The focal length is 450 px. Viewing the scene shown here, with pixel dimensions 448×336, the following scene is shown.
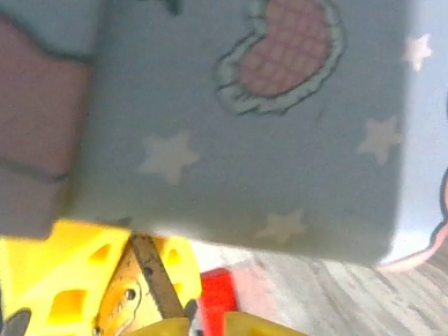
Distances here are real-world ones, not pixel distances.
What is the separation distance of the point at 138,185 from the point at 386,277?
0.132 meters

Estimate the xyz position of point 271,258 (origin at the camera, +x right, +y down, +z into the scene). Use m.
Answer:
(0.029, 0.056, 0.282)

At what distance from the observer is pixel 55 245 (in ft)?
0.354

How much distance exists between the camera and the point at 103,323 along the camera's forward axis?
0.117 metres

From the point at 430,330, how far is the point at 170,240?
0.095 metres

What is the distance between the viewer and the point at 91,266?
0.362 ft

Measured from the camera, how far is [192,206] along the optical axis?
2.78 inches

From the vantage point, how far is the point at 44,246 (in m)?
0.108

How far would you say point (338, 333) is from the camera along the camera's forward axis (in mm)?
216

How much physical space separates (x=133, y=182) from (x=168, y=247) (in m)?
0.058

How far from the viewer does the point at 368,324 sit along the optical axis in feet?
0.619

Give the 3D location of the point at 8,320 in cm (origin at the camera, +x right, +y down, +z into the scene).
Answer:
(-5.1, 3.6, 10.3)

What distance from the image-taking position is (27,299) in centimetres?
10.3

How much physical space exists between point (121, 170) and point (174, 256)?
0.214 feet

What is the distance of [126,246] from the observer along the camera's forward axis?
116 mm

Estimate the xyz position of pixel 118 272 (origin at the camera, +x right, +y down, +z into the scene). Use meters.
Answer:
(-0.028, 0.027, 0.116)
